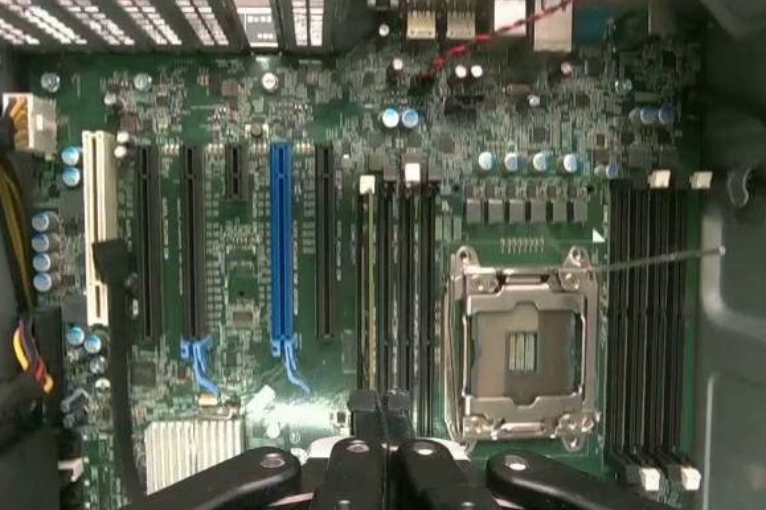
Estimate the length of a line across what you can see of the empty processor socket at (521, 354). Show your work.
True size ≈ 8.3 cm
Opposite edges: (521, 268), (521, 437)
Apparent size = 437 − 268 = 169 px
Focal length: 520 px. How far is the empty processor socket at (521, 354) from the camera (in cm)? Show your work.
Depth = focal length × true size ÷ apparent size = 520 × 8.3 ÷ 169 = 25.5 cm
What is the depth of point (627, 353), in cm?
25.8
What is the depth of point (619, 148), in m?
0.254
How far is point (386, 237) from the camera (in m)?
0.248
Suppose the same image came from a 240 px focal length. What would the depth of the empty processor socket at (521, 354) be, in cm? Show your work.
Depth = focal length × true size ÷ apparent size = 240 × 8.3 ÷ 169 = 11.8 cm
